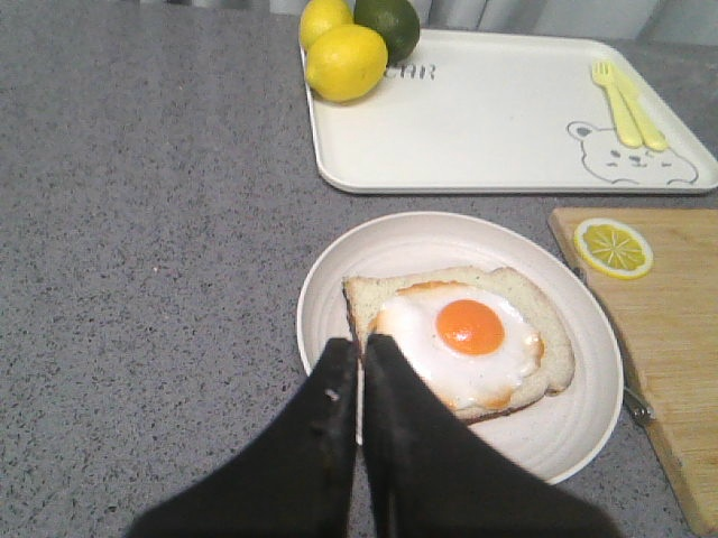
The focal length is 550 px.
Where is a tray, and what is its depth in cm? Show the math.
Position in the image: (494, 111)
Edge pixels: (310, 110), (672, 112)
Apparent size = √((672 − 310)² + (112 − 110)²) = 362 px
Actual size ≈ 37.2 cm
Depth = focal length × actual size / apparent size = 550 × 37.2 / 362 = 56.5 cm
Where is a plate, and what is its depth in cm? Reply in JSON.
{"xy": [561, 432], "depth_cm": 32.2}
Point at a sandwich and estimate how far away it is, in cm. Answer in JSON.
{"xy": [467, 335], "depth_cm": 33.0}
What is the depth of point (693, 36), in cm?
74.5
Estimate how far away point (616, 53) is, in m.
0.641
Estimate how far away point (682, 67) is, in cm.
66.5
